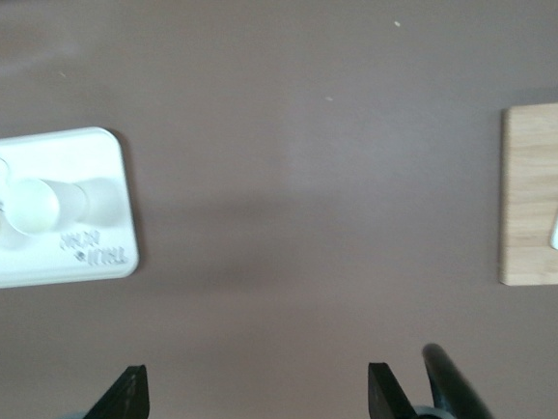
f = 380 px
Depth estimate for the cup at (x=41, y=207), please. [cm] 48.6
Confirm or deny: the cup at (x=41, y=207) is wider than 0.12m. no
